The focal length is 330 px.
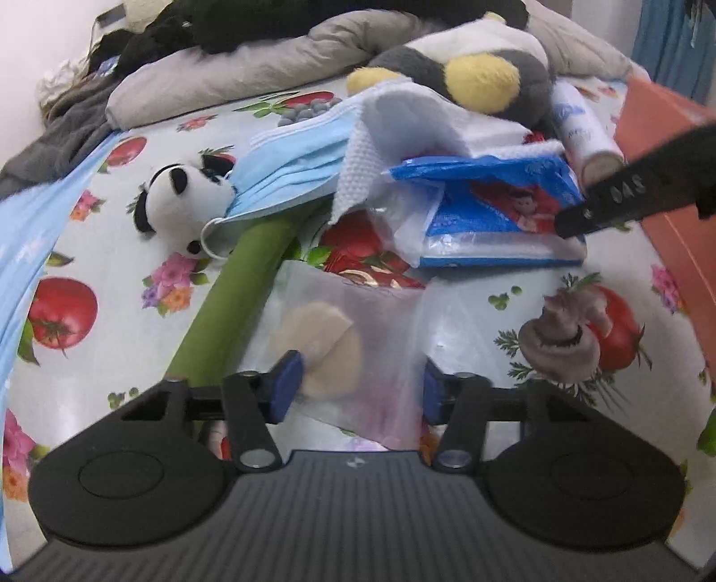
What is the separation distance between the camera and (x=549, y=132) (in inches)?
11.41

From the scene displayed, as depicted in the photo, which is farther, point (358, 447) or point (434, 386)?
point (358, 447)

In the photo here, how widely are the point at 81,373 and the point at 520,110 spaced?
1.288ft

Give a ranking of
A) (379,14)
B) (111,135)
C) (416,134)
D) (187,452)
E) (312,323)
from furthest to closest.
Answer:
(111,135), (379,14), (416,134), (312,323), (187,452)

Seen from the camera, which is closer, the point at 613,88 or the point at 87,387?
the point at 87,387

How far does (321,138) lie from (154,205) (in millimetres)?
128

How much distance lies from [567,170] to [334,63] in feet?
1.212

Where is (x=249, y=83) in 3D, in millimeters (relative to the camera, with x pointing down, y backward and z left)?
(-282, -402, 154)

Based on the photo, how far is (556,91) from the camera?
1.031ft

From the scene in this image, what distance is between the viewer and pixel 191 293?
0.700 ft

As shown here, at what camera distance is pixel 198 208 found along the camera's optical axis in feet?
0.658

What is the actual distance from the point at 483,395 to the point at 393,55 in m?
0.308

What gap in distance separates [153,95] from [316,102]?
0.333 meters

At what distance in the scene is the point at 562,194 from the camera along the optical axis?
0.188 meters

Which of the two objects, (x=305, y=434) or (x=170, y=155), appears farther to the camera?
(x=170, y=155)

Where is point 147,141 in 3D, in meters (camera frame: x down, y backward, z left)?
(-0.184, -0.351, 0.279)

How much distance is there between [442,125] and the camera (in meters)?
0.188

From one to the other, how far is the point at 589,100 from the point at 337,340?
600 millimetres

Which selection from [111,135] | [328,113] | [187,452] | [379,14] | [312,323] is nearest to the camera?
[187,452]

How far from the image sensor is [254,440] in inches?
2.62

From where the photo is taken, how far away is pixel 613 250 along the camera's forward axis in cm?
21.8

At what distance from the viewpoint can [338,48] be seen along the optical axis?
0.395 m

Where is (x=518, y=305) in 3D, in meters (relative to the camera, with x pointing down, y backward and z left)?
(0.015, -0.194, -0.102)
